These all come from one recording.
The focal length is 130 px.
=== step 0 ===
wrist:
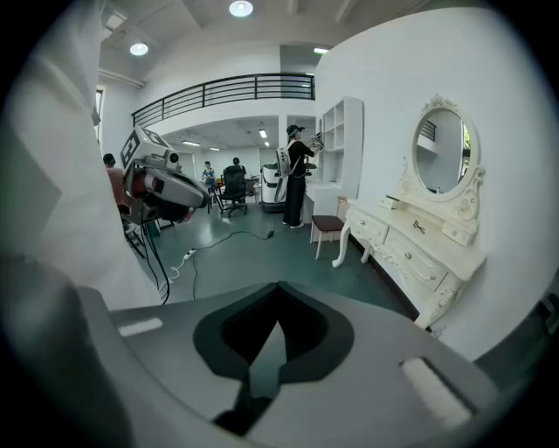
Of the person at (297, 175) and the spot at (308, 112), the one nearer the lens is the person at (297, 175).
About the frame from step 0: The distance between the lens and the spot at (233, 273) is 4.4 feet.
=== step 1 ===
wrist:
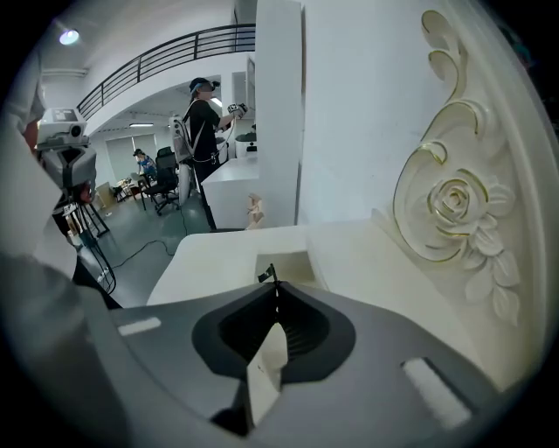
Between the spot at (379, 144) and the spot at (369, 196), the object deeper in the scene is the spot at (369, 196).
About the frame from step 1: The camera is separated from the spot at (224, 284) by 0.7 feet.
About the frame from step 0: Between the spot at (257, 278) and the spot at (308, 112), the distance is 12.3 feet.
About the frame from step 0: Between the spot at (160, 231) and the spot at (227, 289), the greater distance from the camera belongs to the spot at (160, 231).
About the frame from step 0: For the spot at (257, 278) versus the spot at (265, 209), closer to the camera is the spot at (257, 278).
